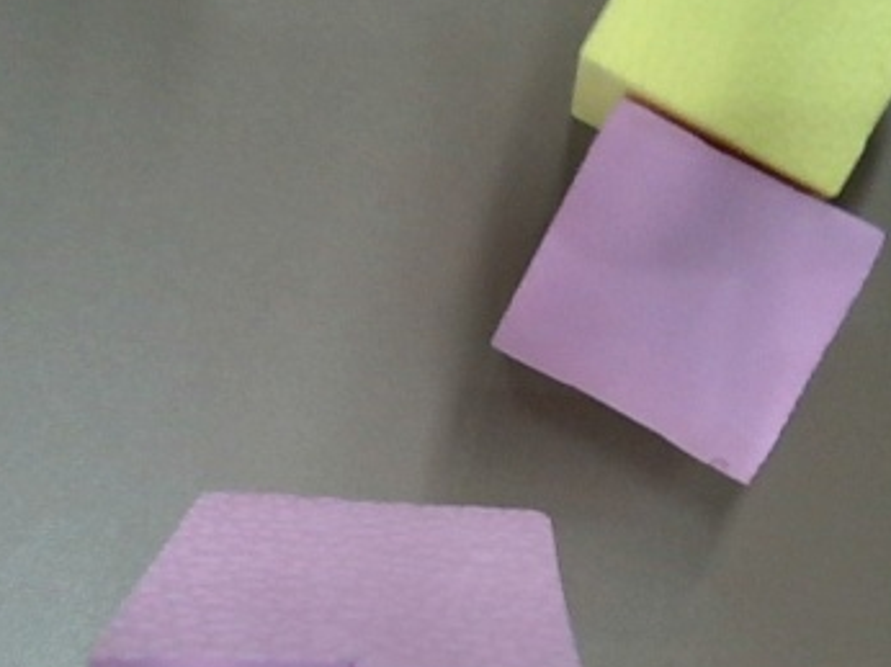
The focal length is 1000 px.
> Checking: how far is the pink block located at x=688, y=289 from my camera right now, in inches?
About 8 inches
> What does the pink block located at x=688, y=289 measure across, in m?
About 0.06 metres
